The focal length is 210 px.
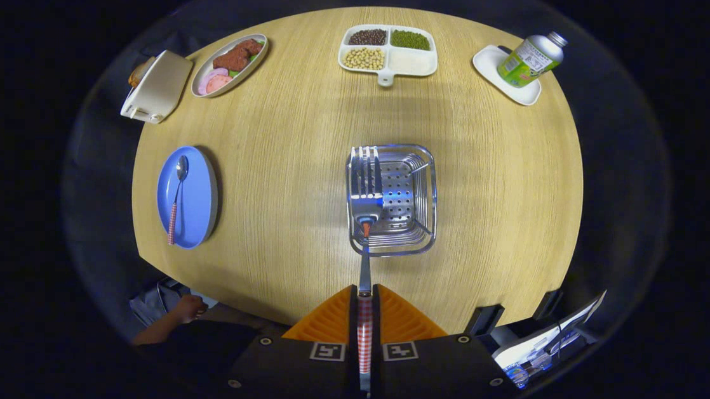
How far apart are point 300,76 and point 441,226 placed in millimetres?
343

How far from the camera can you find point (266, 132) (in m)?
0.29

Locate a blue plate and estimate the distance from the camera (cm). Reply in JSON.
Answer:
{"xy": [198, 195], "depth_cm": 30.3}

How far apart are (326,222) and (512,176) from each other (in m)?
0.28

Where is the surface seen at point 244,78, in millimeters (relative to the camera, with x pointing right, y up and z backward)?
(-222, 273, -298)

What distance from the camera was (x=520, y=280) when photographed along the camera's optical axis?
0.23 meters

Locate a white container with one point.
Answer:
(158, 87)

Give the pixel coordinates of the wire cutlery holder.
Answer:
(392, 198)

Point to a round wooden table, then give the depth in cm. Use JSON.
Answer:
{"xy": [284, 157], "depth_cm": 28.3}

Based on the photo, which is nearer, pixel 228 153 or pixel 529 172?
pixel 529 172

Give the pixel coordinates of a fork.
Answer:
(365,221)

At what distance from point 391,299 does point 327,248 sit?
17.3 cm

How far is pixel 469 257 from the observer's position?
24.7 centimetres

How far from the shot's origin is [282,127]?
283 mm

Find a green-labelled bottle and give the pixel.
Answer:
[530, 59]

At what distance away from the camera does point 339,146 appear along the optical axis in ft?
0.89

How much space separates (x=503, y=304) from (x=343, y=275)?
274 mm

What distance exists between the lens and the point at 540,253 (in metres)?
0.23

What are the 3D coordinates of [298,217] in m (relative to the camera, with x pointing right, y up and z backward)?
(-0.078, -0.028, -0.281)

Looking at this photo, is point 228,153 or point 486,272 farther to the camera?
point 228,153

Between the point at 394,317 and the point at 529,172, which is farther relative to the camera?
the point at 529,172

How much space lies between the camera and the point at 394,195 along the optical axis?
0.24 metres

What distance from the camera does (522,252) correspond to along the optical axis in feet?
0.77
